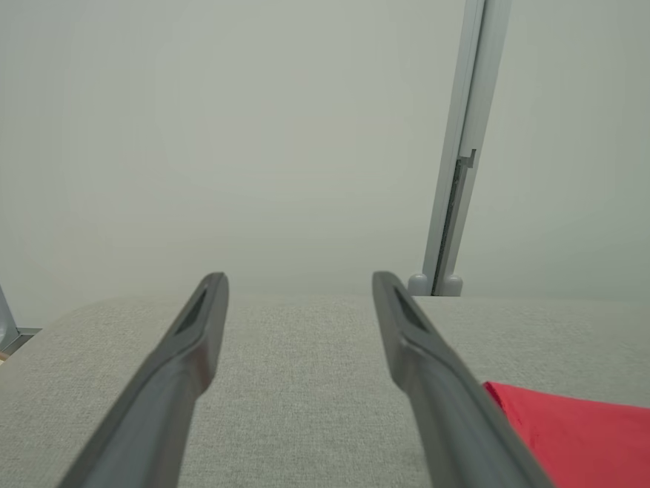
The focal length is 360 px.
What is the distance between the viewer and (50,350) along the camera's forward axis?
35.3cm

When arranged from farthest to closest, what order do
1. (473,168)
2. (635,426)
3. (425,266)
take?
(425,266), (473,168), (635,426)

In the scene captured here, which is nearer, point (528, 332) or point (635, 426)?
point (635, 426)

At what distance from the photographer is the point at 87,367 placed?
321mm

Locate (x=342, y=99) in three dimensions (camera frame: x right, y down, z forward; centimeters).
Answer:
(3.2, -26.1, 66.2)

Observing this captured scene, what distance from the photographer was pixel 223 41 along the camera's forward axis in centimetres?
62.1

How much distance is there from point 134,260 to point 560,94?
0.90 metres

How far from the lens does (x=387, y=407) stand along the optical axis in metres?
0.28

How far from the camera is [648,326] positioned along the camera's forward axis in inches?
16.15

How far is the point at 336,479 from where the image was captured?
225 millimetres

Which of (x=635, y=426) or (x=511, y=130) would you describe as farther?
(x=511, y=130)

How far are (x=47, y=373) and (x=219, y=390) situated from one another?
0.17 m

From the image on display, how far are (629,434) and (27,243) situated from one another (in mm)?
988

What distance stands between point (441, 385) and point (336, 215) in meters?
0.68

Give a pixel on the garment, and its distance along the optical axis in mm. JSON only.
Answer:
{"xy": [628, 449], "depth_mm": 193}

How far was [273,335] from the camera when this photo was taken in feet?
1.21

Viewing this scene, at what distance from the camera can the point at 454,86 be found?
66.0cm

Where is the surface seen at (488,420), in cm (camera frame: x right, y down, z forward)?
(2.9, 3.1, 6.3)
